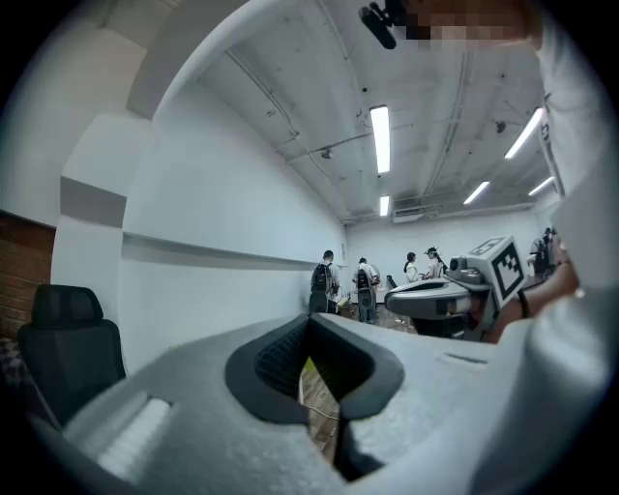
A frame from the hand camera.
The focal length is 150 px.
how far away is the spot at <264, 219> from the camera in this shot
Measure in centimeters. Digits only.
161.1
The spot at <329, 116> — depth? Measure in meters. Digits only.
1.592
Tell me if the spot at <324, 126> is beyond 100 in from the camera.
No
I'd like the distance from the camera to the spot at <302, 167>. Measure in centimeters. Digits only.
242.0
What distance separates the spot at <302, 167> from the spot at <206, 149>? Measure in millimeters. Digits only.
1718
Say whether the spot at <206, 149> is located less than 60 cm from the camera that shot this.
No
